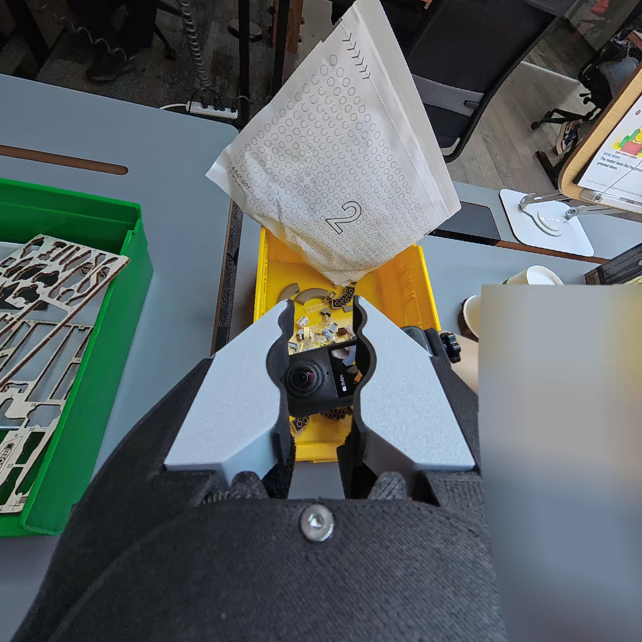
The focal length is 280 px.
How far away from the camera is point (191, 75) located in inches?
70.25

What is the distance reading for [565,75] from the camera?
3502 millimetres

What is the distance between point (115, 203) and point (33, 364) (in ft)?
0.600

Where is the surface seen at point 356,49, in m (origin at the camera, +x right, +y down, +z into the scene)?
(0.027, -0.198, 0.211)

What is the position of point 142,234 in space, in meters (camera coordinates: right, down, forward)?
(-0.195, -0.095, 0.316)

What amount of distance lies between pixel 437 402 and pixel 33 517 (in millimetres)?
267

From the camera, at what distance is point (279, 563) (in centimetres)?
4.5

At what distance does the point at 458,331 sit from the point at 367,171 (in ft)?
1.003

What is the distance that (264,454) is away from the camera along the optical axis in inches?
2.77

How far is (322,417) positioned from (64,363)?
283mm

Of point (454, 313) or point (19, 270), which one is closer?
point (19, 270)

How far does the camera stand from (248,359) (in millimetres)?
94

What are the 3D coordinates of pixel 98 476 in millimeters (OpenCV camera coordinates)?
(-49, 34, 62)

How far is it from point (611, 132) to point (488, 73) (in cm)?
96.8

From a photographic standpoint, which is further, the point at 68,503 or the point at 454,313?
the point at 454,313

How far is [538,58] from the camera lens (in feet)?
11.706

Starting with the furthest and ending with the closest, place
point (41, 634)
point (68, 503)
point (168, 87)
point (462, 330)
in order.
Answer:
point (168, 87), point (462, 330), point (68, 503), point (41, 634)

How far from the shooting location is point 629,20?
6.808ft

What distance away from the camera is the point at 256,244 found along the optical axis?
1.455ft

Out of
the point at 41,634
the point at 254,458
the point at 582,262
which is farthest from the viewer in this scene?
the point at 582,262

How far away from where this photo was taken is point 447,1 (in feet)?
2.795

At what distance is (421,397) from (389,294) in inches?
14.48

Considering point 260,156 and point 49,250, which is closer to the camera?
point 260,156
